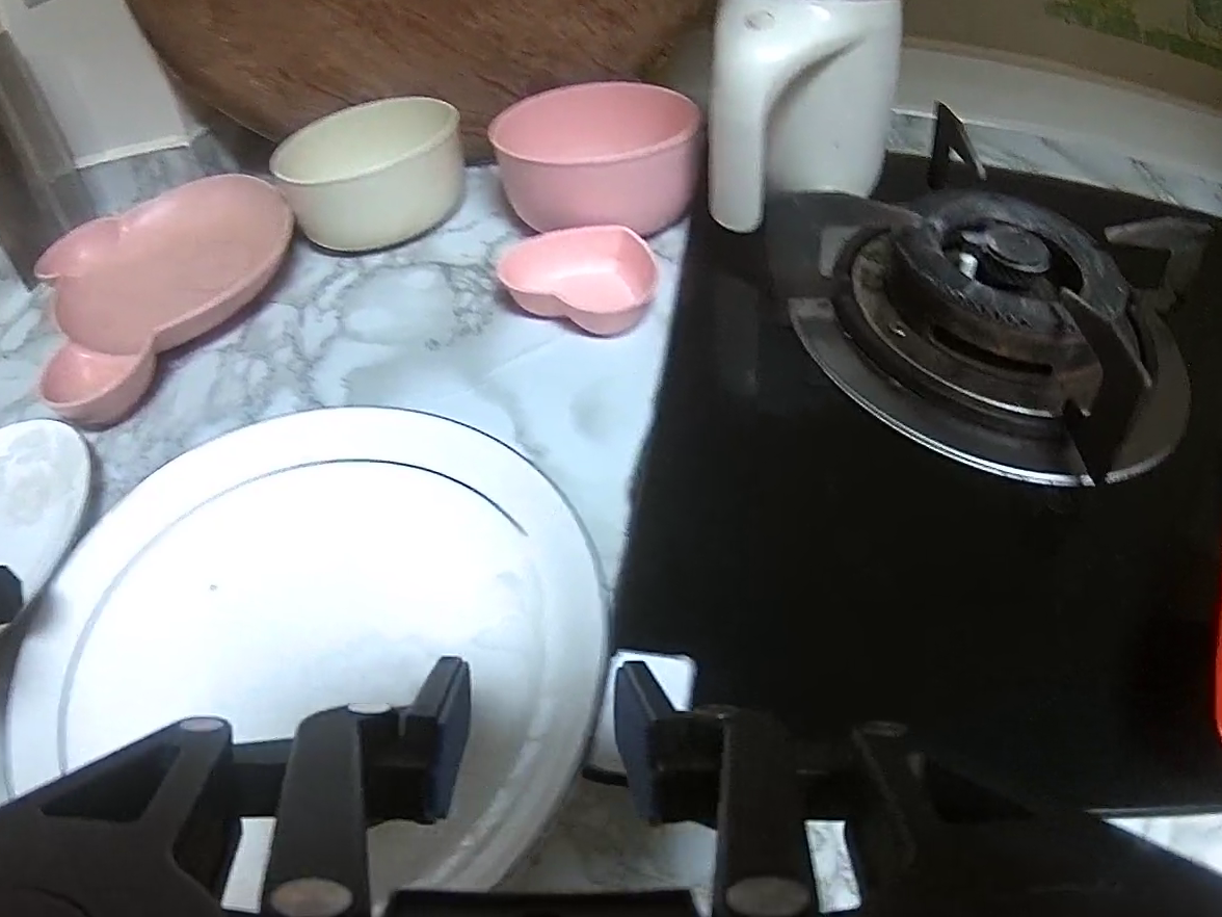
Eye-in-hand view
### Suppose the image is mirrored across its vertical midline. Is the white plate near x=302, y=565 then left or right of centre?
right

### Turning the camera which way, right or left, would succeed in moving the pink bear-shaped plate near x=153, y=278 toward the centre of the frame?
left

